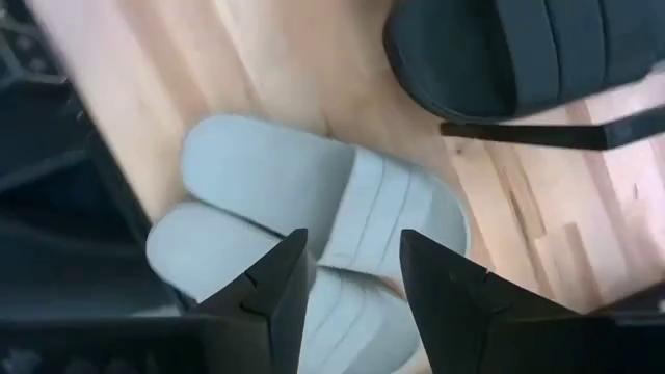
### Point (x=633, y=311) — depth? Answer in m. Answer in a sentence.
The z-distance from the camera to point (x=633, y=311) is 0.309 meters.

### What's the depth of point (x=124, y=162) in this frame? Answer in m. Answer in a sentence.
The camera sees point (x=124, y=162) at a depth of 0.296 meters.

### How far is point (x=498, y=233) from me, looking through this camera? Answer in m. Answer in a sentence.
Measured from the camera, point (x=498, y=233) is 0.317 meters away.

### For the log: distance between point (x=540, y=279) and point (x=633, y=311)? Answer in m. Answer in a sentence.
In the real scene, point (x=540, y=279) and point (x=633, y=311) are separated by 0.081 meters, point to point.

### What's the length of the vector from point (x=390, y=249) to point (x=498, y=233)? Answer in m. Answer in a sentence.
In the real scene, point (x=390, y=249) and point (x=498, y=233) are separated by 0.126 meters, point to point.

